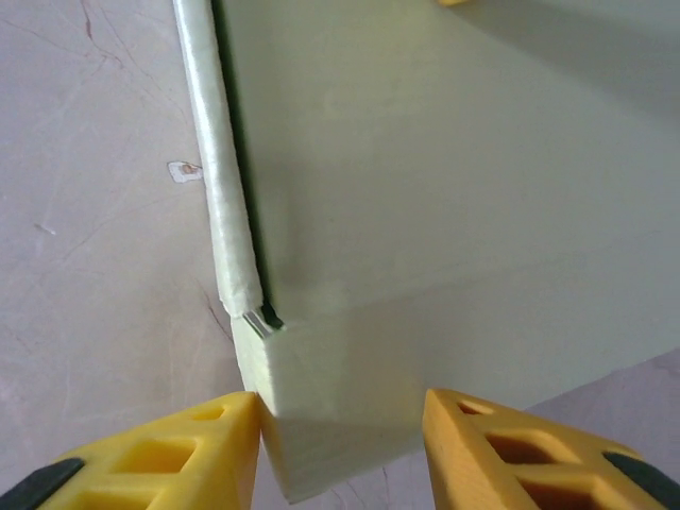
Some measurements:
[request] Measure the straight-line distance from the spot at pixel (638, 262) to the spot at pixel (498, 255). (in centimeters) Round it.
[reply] 5 cm
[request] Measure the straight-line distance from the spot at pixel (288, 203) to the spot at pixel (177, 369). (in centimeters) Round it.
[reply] 6 cm
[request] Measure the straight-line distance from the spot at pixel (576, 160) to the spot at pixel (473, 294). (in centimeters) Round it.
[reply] 4 cm
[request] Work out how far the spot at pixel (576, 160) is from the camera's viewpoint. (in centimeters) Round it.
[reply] 10 cm
